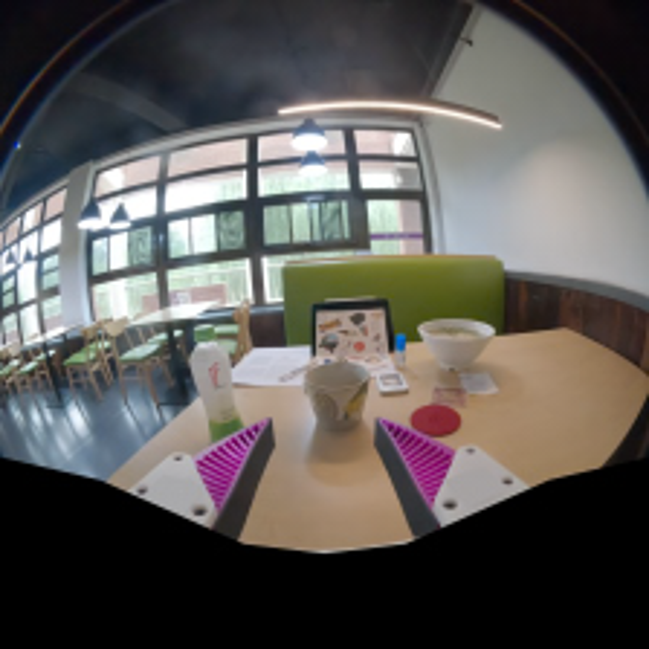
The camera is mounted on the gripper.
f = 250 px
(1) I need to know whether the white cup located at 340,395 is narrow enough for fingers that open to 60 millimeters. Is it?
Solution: no
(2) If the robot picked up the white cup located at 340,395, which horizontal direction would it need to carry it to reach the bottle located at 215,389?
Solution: left
